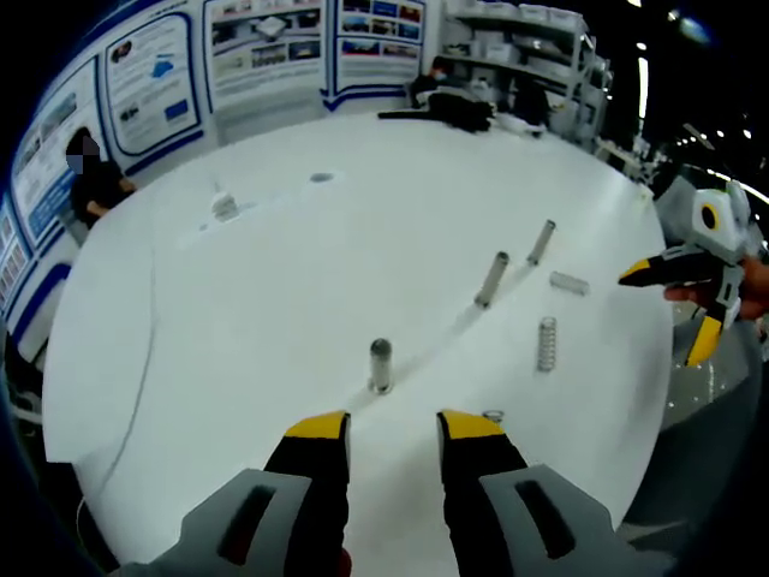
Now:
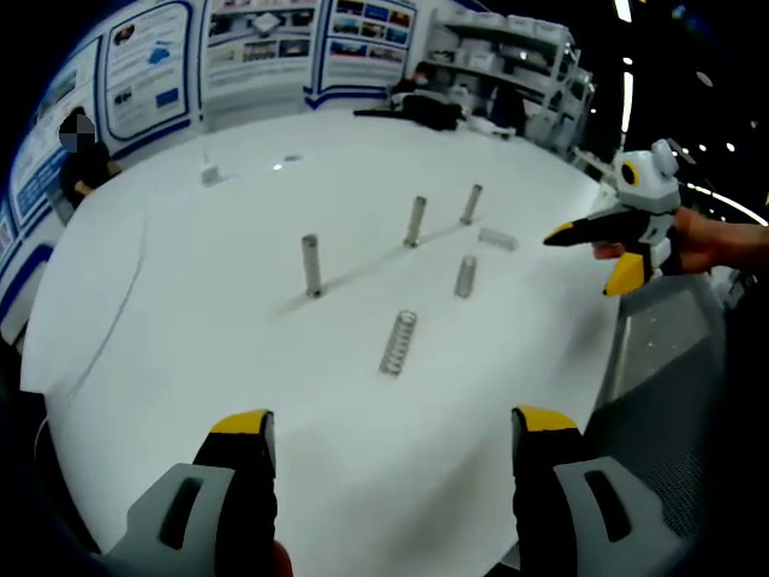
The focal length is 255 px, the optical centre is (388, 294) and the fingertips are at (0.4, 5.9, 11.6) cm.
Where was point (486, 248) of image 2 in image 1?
[559, 295]
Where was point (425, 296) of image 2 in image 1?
[507, 376]
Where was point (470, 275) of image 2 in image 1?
[550, 341]
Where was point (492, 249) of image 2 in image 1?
[565, 296]
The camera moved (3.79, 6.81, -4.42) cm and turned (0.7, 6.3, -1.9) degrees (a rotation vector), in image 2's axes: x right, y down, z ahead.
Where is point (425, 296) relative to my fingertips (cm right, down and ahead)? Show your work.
Match in image 1: (507, 376)
Lens distortion: too large to triangulate
Depth ≈ 23.2 cm
Right of the camera = (x − centre x) × depth / focal length = (425 − 388) × 23.2 / 255 = 3.4 cm
Down from the camera = (y − centre y) × depth / focal length = (296 − 294) × 23.2 / 255 = 0.2 cm
Offset = (right, down, depth) − fingertips = (3.4, 0.2, 23.2) − (0.4, 5.9, 11.6) = (3.0, -5.7, 11.6) cm
Between the fingers? no
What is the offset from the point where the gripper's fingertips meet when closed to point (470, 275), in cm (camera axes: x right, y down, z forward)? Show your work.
Match in image 1: (550, 341)
Lens distortion: too large to triangulate
Depth ≈ 25.2 cm
Right of the camera ≈ 8.4 cm
Down from the camera ≈ -1.9 cm
Offset = (right, down, depth) − fingertips = (8.4, -1.9, 25.2) − (0.4, 5.9, 11.6) = (8.0, -7.8, 13.6) cm
Between the fingers? no
